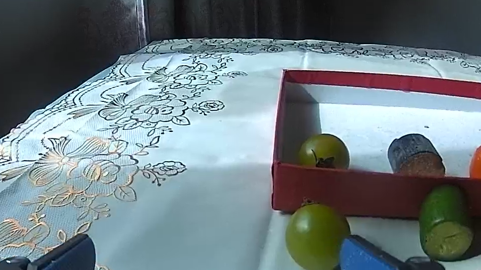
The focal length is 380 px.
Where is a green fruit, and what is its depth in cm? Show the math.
Pixel: (317, 231)
Edge pixels: (303, 268), (327, 206)
Apparent span = √((327 − 303)² + (268 − 206)²) = 66 px
Physical span ≈ 3.2 cm
Distance = focal length × physical span ÷ apparent span = 380 × 3.2 ÷ 66 = 18.4 cm
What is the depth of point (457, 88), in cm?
33.2
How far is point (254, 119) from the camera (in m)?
0.343
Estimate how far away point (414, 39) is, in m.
1.116
